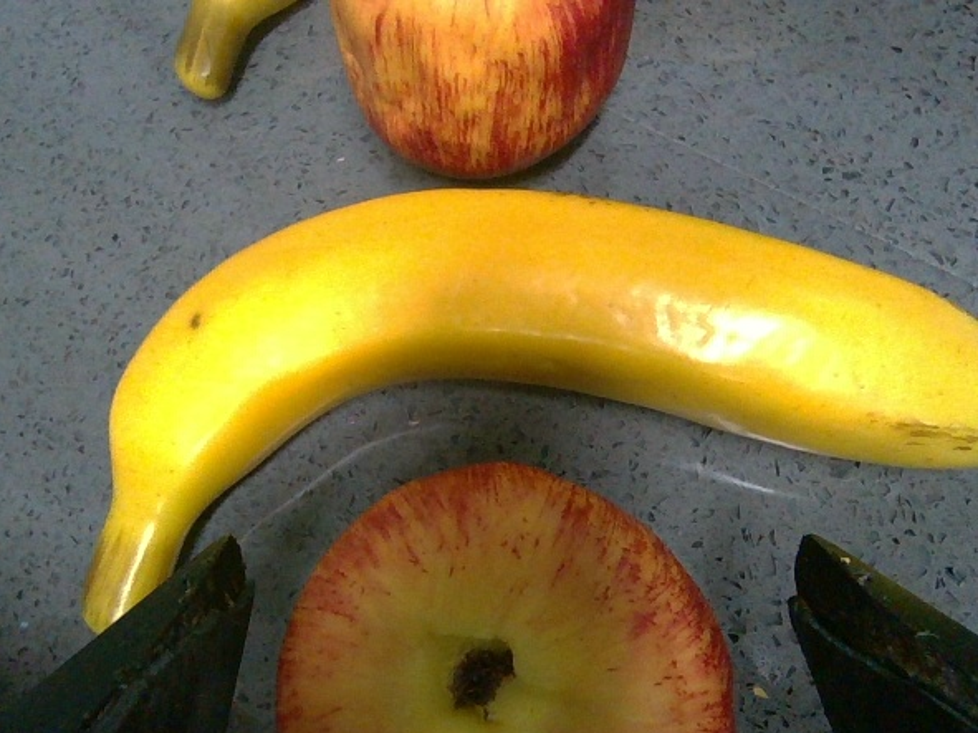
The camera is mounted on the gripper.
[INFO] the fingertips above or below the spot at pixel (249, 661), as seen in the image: above
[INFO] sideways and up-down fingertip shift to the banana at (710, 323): 4 centimeters right / 2 centimeters up
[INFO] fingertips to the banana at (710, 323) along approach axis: 3 centimeters
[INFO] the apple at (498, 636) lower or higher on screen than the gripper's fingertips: lower
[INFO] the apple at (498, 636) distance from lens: 9 centimeters
